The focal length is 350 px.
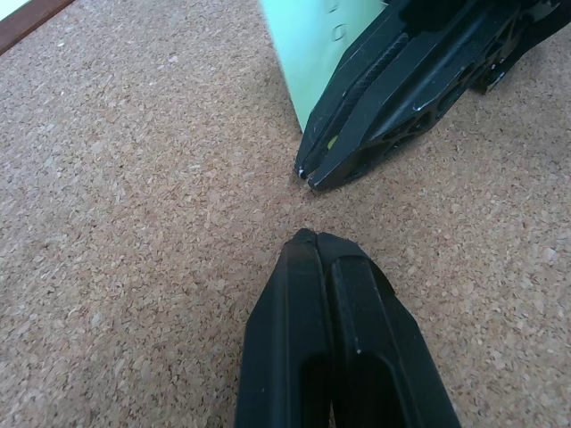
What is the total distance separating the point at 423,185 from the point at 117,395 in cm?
10.9

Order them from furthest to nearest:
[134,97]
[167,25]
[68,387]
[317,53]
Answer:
[167,25] > [134,97] > [317,53] > [68,387]

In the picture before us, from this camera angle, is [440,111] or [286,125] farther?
[286,125]

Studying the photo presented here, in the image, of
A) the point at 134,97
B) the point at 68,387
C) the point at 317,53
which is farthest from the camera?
the point at 134,97

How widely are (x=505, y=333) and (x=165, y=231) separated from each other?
0.103 metres

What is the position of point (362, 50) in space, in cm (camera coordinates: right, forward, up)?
(2.3, 10.6, 5.1)

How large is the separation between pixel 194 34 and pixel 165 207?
0.318 ft

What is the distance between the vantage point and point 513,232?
10.7cm

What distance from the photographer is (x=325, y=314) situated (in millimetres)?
64

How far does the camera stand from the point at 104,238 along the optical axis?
0.367 ft

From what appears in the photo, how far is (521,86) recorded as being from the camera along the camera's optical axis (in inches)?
5.44

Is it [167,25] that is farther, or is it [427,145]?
[167,25]

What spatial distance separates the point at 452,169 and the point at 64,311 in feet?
0.428

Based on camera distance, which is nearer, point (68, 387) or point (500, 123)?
point (68, 387)

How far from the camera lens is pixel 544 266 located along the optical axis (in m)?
0.102

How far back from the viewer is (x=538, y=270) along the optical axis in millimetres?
101

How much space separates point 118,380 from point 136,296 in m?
0.022

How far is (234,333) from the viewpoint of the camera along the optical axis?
0.314ft

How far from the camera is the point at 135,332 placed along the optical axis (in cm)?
9.7

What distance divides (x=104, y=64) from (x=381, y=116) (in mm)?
131

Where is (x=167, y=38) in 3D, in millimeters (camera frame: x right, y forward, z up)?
(-57, 165, 85)

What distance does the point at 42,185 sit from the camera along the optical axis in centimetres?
12.4

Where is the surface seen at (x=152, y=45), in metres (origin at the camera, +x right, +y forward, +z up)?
(-0.063, 0.163, 0.081)
